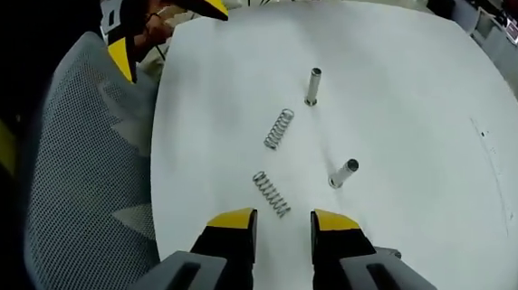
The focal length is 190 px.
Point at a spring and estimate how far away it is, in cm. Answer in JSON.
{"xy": [260, 179], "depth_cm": 20.4}
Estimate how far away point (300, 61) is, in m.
0.299
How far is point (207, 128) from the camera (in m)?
0.239
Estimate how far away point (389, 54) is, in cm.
32.0
